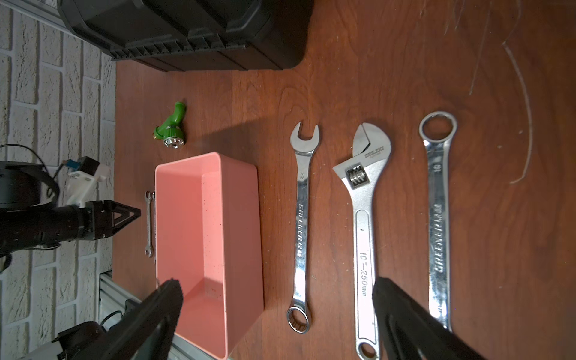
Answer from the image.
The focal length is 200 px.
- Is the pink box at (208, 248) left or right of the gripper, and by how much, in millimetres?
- left 135 millimetres
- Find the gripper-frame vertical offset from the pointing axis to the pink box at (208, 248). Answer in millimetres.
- down 185 millimetres
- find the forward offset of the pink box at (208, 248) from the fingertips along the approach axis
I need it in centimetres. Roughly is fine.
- around 21 centimetres
